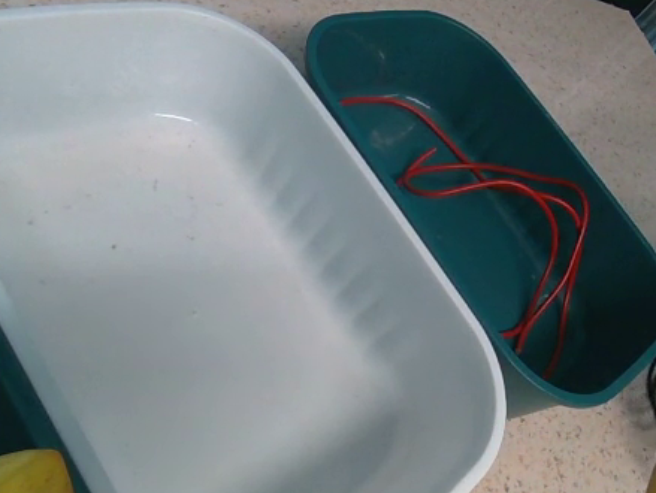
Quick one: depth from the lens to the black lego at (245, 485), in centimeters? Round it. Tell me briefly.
I can't see the black lego here.

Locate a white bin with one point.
(171, 304)

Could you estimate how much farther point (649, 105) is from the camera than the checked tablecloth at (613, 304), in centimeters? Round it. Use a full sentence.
I can't answer that: there isn't a checked tablecloth in the photo.

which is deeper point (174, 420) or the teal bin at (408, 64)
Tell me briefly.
The teal bin at (408, 64) is the more distant one.

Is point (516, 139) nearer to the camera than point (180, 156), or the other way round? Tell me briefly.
The nearer one is point (180, 156).

